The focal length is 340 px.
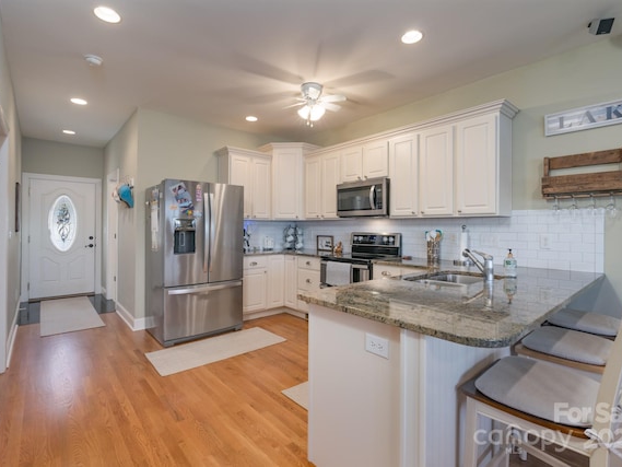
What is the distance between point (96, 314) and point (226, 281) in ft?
7.69

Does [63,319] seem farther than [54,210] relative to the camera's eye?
No

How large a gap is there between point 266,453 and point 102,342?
2707mm

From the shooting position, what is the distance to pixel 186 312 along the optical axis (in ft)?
12.2

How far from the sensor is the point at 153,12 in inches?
91.9

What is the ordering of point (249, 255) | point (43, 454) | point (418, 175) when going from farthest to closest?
point (249, 255)
point (418, 175)
point (43, 454)

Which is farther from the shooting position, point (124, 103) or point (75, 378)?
point (124, 103)

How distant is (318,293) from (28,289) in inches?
249

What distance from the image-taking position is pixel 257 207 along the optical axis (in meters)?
4.78

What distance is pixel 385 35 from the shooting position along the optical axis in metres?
2.56

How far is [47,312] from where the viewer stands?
5004 millimetres

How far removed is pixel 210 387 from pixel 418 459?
1922 mm

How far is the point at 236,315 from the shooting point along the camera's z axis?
408 centimetres

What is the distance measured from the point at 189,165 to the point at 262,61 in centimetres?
205

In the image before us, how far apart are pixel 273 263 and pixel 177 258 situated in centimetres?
140

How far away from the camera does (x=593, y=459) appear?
40.3 inches

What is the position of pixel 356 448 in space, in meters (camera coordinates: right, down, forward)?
(0.21, 0.97, 1.51)

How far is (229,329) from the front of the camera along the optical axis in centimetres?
409

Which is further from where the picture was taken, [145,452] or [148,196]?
[148,196]

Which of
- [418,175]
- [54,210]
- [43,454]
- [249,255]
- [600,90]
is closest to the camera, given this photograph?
[43,454]

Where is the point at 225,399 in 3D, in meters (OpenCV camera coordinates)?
(-0.63, 1.24, 2.51)

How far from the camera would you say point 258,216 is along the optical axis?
479 centimetres

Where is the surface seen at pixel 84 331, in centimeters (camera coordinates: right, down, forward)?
(-272, 118, 410)
